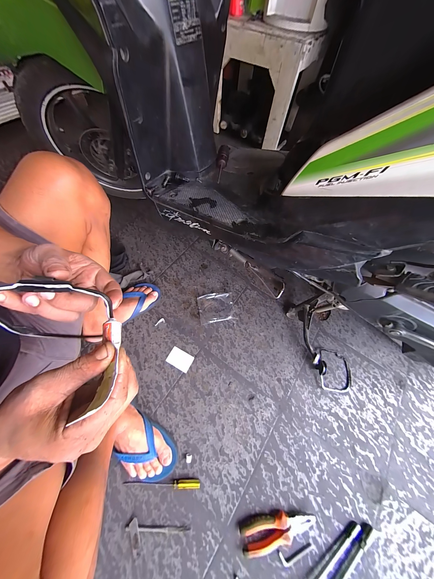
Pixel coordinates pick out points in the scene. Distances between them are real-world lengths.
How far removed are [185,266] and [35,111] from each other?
0.597 m

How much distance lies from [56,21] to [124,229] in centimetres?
52.1

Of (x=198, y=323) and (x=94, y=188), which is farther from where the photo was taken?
(x=198, y=323)

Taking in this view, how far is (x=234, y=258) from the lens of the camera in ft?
2.472

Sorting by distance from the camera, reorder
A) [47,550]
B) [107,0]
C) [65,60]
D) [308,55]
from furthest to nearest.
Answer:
[308,55] → [65,60] → [107,0] → [47,550]

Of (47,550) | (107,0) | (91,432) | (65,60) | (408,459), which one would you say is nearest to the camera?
(91,432)

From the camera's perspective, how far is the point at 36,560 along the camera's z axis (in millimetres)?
181

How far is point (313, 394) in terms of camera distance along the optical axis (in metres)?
0.555

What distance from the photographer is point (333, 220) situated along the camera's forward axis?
28.8 centimetres

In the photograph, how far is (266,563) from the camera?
40.2 cm

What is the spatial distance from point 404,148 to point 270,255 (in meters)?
0.221

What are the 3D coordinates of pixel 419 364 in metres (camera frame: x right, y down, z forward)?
(0.680, 0.251, 0.613)

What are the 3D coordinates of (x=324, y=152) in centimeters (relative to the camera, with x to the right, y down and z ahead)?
(15.3, -19.5, 26.0)

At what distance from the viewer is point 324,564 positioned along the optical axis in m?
0.408

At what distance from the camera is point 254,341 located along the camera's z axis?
617mm

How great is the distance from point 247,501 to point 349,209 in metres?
0.669

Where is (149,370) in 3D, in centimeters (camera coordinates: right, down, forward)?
(-20.8, 24.8, 56.0)

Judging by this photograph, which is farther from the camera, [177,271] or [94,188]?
[177,271]

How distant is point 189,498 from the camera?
1.452 feet

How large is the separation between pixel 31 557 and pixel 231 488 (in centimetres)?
42.0

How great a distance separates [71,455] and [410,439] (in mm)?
820

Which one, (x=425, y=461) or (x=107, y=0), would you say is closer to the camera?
(x=107, y=0)

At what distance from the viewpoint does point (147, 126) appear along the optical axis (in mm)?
398
